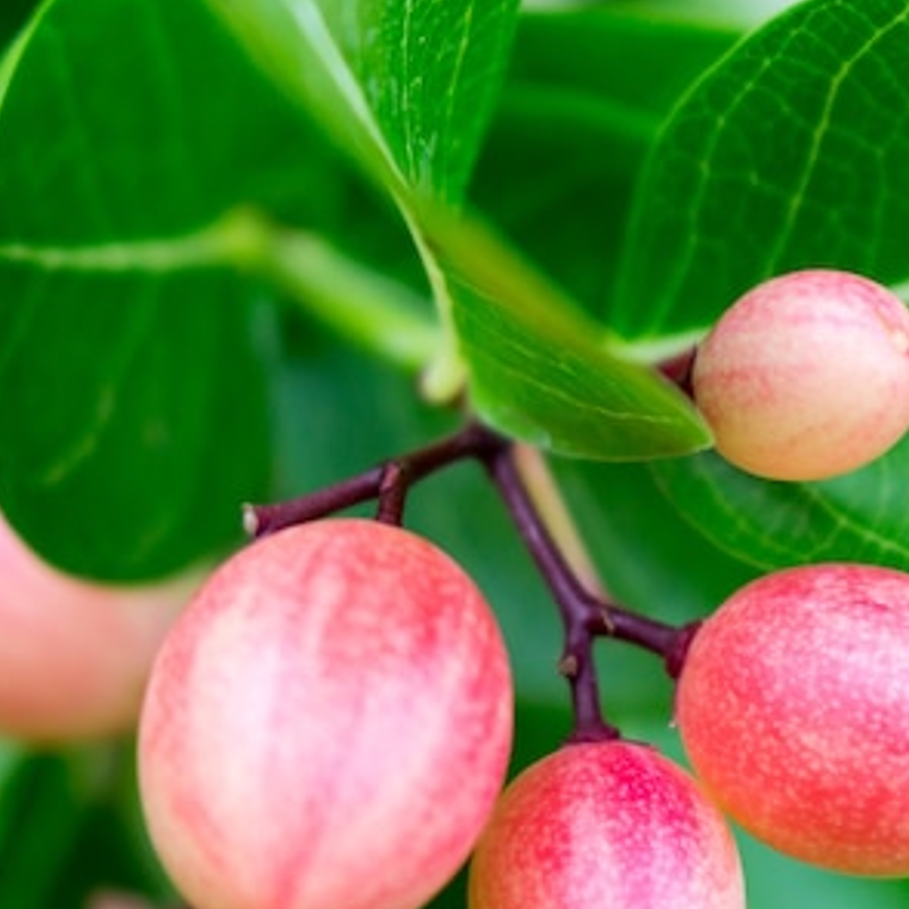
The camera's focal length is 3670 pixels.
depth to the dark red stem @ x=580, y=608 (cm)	18
